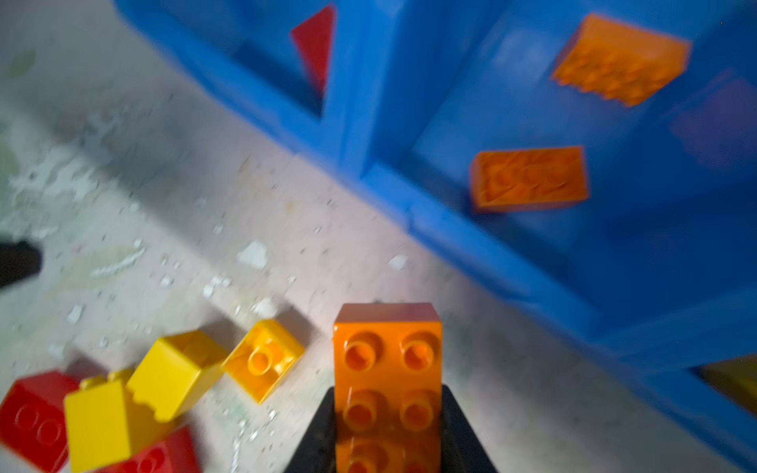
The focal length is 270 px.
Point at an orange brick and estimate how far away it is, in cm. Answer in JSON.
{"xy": [388, 356], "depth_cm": 7.9}
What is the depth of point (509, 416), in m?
0.168
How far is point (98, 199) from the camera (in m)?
0.193
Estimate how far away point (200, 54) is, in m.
0.140
